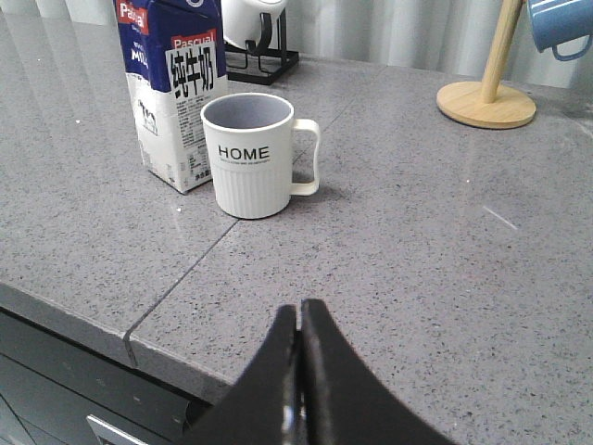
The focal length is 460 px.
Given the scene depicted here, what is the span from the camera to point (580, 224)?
424 mm

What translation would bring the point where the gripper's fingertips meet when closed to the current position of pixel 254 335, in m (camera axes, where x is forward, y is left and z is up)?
(0.211, 0.031, -0.056)

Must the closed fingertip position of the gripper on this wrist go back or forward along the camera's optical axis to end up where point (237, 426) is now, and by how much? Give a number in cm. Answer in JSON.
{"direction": "back", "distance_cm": 5.1}

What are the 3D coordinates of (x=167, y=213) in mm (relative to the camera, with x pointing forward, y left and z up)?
(445, 123, -2)

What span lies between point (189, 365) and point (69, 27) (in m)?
0.91

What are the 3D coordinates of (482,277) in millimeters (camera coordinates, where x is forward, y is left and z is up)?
(371, -152, -53)

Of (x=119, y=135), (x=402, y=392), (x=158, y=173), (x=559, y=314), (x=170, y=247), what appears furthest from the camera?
(x=119, y=135)

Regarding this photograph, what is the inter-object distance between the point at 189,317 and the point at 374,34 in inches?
24.83

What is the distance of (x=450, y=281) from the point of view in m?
0.37

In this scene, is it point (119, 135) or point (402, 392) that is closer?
point (402, 392)

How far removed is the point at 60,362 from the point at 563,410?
1.432 ft

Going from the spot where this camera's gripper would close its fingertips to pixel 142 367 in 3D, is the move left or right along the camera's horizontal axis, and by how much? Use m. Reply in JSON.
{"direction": "left", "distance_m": 0.116}

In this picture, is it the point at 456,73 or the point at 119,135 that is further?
the point at 456,73

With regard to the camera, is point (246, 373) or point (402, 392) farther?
point (402, 392)

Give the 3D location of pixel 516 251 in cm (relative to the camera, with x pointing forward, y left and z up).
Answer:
(39.5, -19.2, -3.4)

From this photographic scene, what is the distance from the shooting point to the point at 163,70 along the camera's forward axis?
388mm

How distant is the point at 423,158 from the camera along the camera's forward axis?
52.5cm

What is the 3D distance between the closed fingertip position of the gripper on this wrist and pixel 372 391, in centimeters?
4.4

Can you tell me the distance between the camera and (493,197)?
461mm

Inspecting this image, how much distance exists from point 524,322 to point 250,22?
52.2 centimetres

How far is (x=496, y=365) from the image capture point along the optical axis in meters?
0.30

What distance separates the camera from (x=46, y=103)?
2.152 ft

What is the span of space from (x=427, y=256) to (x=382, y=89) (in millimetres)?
373

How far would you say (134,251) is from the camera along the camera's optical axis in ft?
1.31

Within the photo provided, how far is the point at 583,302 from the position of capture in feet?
1.14

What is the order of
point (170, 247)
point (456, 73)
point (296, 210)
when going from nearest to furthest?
point (170, 247) < point (296, 210) < point (456, 73)

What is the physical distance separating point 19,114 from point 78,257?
0.34 meters
